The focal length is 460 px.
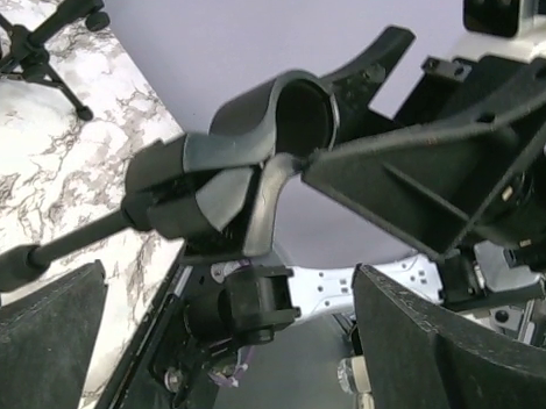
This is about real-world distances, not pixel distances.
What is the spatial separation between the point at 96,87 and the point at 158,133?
0.115 meters

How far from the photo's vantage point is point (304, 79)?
0.780ft

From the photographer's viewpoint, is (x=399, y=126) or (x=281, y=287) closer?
(x=399, y=126)

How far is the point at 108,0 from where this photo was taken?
2.186 feet

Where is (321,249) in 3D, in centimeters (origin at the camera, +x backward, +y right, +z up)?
(-87.3, 9.2, -8.6)

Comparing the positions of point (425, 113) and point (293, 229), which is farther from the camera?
point (293, 229)

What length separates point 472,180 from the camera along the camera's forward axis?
0.215 meters

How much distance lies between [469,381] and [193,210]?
4.21 inches

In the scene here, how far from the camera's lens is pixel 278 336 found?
75.8cm

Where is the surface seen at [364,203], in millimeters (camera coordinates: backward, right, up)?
(-200, 40, 0)

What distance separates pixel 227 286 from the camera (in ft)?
1.700

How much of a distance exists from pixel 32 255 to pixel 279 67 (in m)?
0.511

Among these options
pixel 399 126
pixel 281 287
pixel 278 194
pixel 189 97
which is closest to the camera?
pixel 278 194

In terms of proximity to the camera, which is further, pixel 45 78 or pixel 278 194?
pixel 45 78

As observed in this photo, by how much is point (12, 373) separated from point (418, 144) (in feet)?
0.552

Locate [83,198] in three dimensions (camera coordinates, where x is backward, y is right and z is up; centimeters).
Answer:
(-50.2, -21.4, 0.7)

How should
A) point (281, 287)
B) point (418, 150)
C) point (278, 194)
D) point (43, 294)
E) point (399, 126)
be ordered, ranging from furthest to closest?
point (281, 287), point (399, 126), point (418, 150), point (278, 194), point (43, 294)

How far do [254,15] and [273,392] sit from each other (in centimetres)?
55.7

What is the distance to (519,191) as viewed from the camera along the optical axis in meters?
0.275

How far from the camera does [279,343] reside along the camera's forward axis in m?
0.751

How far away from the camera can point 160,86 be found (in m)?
0.734

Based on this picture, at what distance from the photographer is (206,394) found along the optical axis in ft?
1.847

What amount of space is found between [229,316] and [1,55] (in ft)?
1.215
